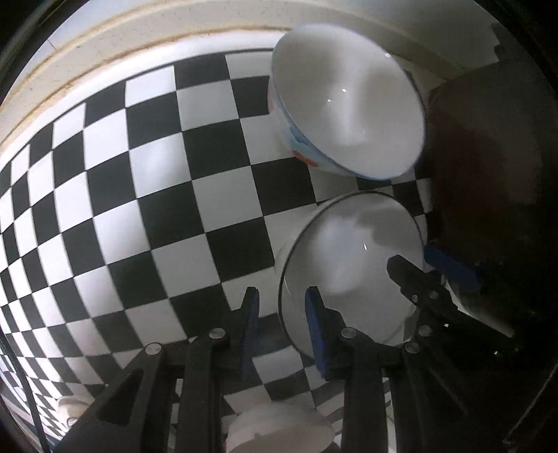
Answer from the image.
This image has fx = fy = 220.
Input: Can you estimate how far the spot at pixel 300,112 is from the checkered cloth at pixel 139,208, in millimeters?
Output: 140
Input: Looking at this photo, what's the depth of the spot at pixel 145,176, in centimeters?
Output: 12.7
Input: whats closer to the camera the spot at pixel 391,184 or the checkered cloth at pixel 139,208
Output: checkered cloth at pixel 139,208
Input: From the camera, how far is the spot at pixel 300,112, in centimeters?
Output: 14.7
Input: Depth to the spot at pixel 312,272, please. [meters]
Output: 0.162
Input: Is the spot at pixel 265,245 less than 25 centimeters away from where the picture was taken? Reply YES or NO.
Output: YES
